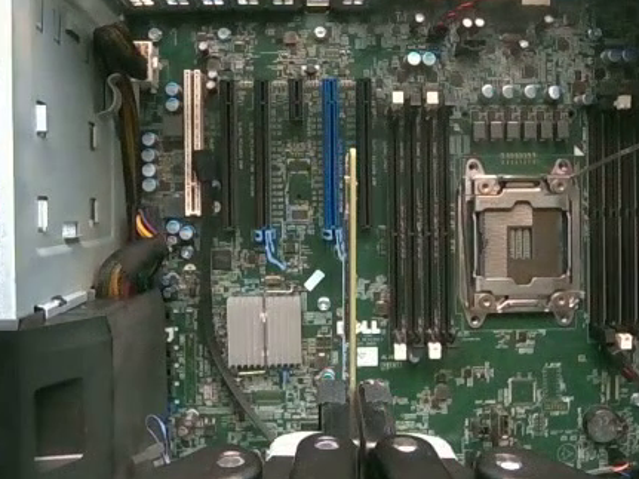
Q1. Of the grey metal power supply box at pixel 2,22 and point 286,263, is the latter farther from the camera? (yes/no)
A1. Yes

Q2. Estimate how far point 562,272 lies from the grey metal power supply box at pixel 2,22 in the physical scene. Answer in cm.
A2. They're about 32.1 cm apart.

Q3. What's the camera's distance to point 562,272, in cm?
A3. I'd estimate 36.0 cm.

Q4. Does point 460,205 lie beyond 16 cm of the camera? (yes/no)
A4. Yes

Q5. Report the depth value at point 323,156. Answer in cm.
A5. It's roughly 34.4 cm from the lens.

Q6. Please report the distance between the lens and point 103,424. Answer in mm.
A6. Somewhere near 236 mm.

